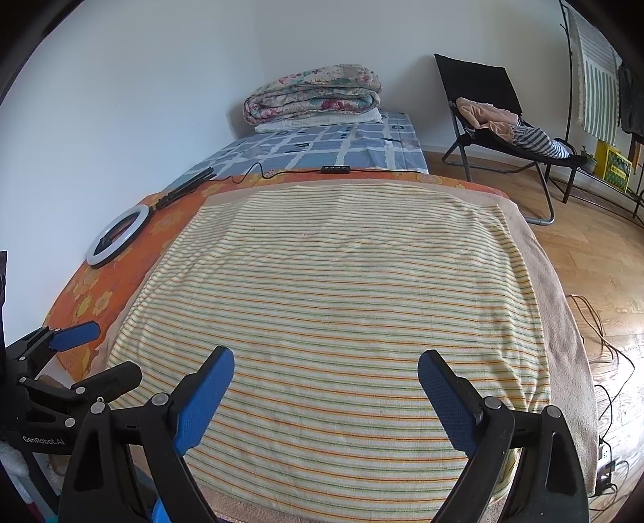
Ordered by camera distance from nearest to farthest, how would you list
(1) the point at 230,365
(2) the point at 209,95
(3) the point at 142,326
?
(1) the point at 230,365
(3) the point at 142,326
(2) the point at 209,95

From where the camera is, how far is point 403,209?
374mm

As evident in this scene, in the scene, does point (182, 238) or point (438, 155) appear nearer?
point (182, 238)

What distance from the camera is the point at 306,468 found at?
158 mm

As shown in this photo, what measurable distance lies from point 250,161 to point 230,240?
0.56 meters

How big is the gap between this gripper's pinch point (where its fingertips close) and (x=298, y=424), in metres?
0.11

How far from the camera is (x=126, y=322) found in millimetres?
280

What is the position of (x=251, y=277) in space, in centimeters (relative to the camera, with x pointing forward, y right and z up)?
(31.2, -9.3, 0.4)

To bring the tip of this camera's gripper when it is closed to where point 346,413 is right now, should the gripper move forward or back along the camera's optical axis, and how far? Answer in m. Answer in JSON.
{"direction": "forward", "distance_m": 0.058}

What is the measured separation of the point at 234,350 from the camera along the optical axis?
9.54 inches

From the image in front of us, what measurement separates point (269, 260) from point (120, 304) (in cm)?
30.5

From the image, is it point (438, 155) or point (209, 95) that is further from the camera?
point (438, 155)

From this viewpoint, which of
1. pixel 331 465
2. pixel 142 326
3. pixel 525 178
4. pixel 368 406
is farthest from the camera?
pixel 525 178

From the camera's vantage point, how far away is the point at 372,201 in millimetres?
396

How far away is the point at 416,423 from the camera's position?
0.17 metres

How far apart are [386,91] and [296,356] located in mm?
1756

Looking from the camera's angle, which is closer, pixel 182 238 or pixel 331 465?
pixel 331 465

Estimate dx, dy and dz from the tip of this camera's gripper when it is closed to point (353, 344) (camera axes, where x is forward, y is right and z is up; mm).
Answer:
(104, 28, -26)

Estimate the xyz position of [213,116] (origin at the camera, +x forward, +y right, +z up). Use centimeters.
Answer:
(100.5, -58.6, 86.4)

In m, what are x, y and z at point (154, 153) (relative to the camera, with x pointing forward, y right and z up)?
(0.737, -0.690, 0.517)

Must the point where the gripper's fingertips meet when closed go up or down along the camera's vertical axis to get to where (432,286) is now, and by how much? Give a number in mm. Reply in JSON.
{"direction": "up", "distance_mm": 29}

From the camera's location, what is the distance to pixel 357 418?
183 mm

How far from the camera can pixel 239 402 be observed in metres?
0.20

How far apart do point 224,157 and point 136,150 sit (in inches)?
15.57

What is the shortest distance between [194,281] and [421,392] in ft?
1.04

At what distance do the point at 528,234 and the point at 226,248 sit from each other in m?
0.52

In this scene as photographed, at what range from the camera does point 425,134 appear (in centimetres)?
142.3
